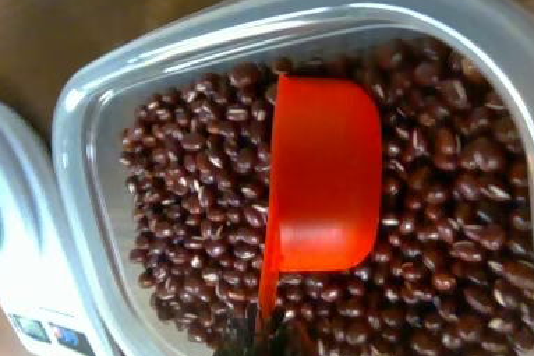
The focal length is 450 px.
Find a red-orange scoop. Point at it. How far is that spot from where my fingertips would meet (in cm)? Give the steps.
Where the fingertips would meet: pixel (273, 344), depth ≈ 9.5 cm
Red-orange scoop: pixel (326, 124), depth ≈ 11.1 cm
Forward = object depth - fingertip depth = 11.1 - 9.5 = 1.6 cm
Right of the fingertips ≈ 1.3 cm
Down from the fingertips ≈ -4.8 cm
Straight-line distance = √(forward² + right² + down²) = √(1.6² + 1.3² + (-4.8)²) = 5.2 cm
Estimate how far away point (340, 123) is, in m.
0.111
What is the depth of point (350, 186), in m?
0.111
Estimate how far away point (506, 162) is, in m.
0.100
